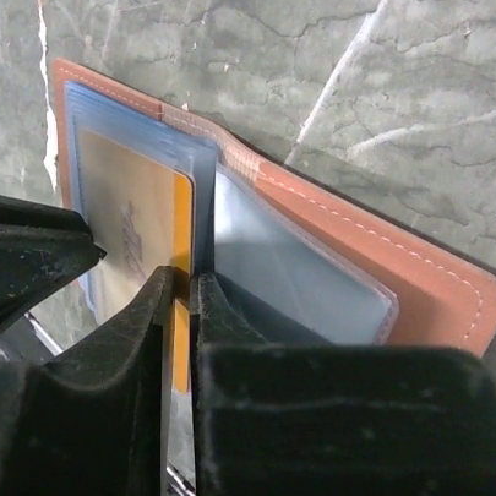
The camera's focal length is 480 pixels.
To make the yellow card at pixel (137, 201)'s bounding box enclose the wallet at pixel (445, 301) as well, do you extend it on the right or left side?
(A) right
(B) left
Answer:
(A)
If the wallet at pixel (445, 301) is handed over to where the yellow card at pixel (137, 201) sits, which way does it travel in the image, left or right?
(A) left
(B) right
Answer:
(A)
